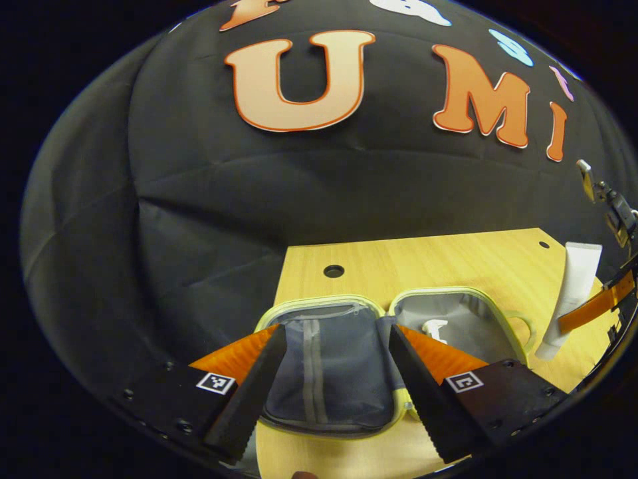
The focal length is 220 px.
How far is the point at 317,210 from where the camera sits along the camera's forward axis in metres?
0.595

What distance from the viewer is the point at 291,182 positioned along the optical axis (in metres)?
0.532

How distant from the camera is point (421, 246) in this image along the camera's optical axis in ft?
2.180

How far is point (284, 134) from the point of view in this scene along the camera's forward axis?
0.437 m

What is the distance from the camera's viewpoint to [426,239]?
0.695 m

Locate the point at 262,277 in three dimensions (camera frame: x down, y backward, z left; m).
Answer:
(0.152, -0.737, 0.206)

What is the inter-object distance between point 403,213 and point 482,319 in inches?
15.90

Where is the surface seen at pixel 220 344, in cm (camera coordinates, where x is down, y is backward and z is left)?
(46.8, -69.1, 40.1)

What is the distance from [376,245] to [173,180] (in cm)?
67.7

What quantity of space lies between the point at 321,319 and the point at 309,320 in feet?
0.080

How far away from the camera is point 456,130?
1.264 ft

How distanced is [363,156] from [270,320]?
0.461 meters

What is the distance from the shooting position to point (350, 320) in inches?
15.14

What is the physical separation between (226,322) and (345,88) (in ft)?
2.923

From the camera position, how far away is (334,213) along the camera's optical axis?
60.4cm

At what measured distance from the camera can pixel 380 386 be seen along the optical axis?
0.239 m

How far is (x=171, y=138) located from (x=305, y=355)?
0.641m

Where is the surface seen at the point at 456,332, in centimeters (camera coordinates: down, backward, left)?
(22.1, -33.6, -28.4)

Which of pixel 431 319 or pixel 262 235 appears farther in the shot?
pixel 262 235

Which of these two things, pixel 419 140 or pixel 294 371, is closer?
pixel 294 371

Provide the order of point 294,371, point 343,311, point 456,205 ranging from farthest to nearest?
point 456,205, point 343,311, point 294,371

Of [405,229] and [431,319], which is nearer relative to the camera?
[431,319]

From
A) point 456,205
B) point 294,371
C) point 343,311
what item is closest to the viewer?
point 294,371
